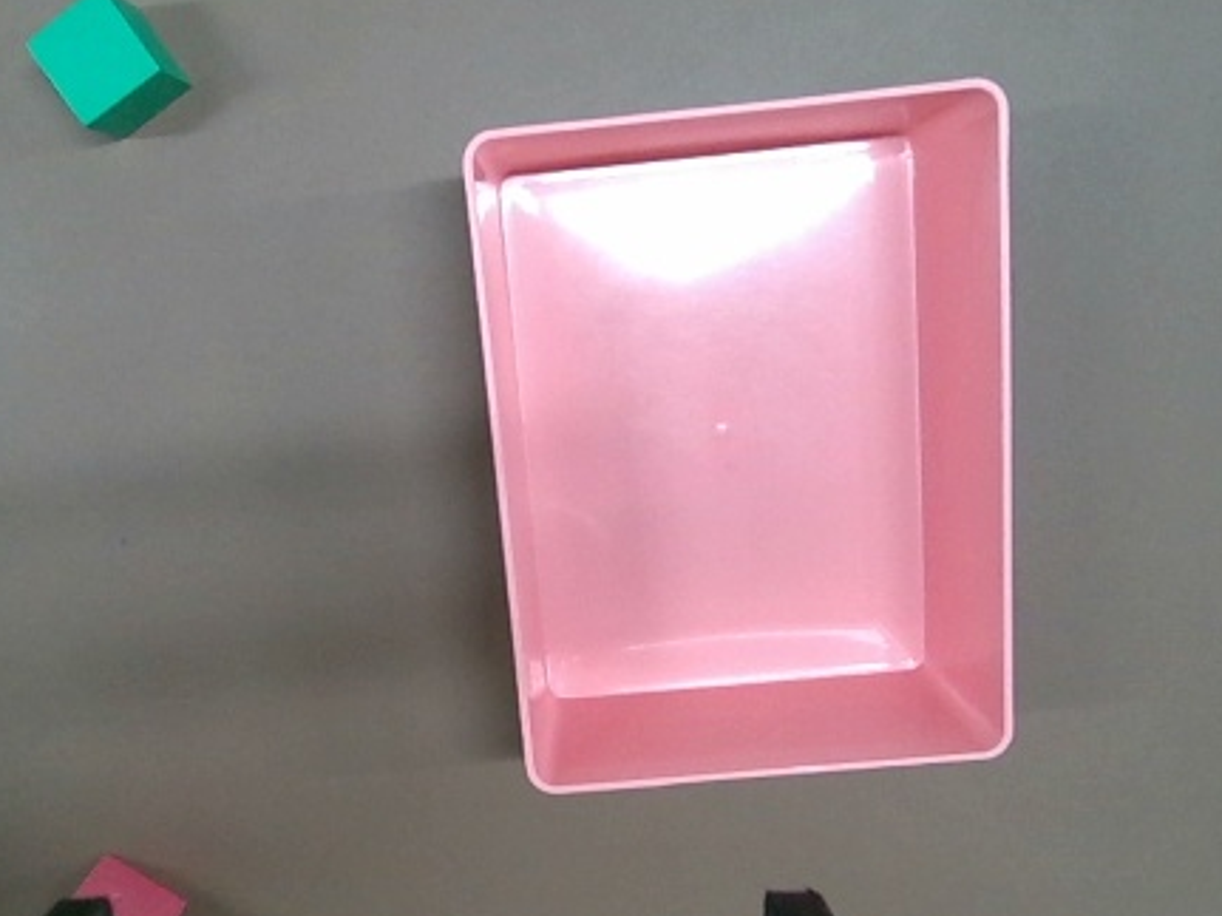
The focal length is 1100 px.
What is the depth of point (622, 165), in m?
0.58
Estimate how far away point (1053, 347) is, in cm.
59.5
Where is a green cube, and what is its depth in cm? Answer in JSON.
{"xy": [106, 63], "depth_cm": 53.2}
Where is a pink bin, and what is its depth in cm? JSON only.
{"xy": [749, 304], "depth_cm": 59.5}
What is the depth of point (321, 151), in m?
0.59
